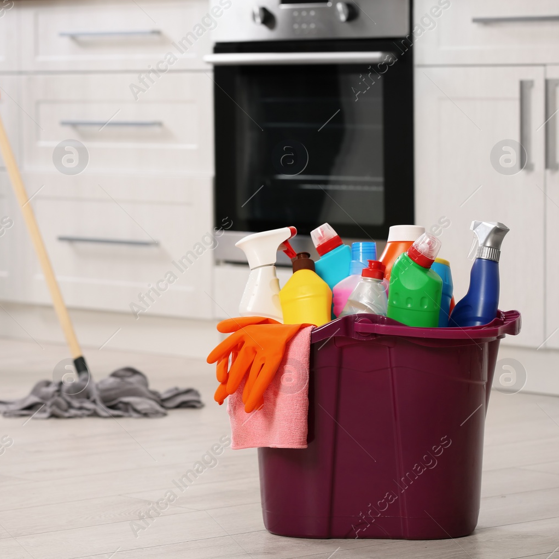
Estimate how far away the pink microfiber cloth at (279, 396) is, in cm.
434.9
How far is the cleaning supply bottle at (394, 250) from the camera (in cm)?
446.1
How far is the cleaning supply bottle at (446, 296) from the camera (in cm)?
442.9
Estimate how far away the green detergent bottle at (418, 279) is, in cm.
434.5
